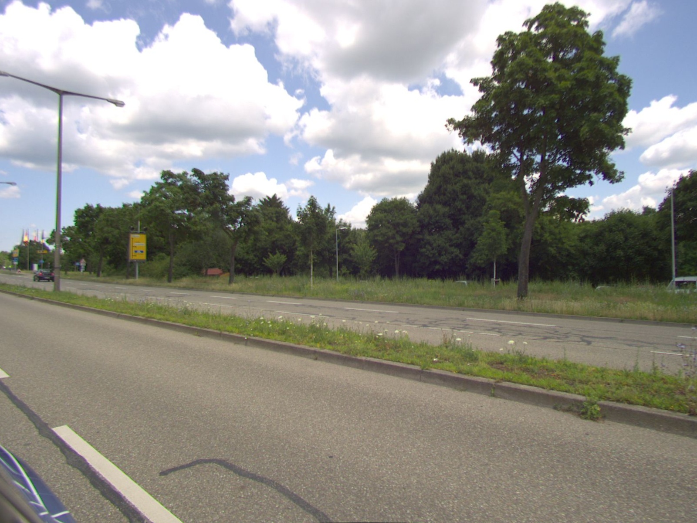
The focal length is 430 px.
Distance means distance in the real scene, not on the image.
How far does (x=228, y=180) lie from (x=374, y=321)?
954 inches

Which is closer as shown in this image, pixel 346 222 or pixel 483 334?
pixel 483 334

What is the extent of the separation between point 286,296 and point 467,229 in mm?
22355

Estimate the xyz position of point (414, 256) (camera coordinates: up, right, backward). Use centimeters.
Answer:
(50, 737, -4749)

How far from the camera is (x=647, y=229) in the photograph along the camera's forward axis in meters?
34.6

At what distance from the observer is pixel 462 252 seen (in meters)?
44.0

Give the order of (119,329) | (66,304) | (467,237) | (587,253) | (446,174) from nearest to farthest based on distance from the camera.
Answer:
(119,329) < (66,304) < (587,253) < (467,237) < (446,174)

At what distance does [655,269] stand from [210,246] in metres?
49.0

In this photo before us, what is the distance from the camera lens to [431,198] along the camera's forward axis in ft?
156

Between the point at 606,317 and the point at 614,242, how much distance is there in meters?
25.1

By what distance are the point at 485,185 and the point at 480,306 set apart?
96.9 ft

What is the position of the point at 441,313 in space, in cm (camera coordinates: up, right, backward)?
(-207, 383, -1769)

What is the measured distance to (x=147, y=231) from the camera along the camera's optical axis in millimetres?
52521

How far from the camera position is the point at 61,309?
57.7ft

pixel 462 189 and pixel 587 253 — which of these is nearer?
pixel 587 253

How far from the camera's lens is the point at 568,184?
17.0 m

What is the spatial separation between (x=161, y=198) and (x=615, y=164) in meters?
38.1

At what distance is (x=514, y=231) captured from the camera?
126 feet

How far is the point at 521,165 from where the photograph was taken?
18881 millimetres

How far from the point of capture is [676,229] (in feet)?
90.7

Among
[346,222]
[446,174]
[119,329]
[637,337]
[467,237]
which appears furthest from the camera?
[346,222]

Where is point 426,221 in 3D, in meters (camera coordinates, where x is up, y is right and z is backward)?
(4.03, 8.21, -44.90)

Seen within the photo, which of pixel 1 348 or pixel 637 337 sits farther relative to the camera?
pixel 637 337
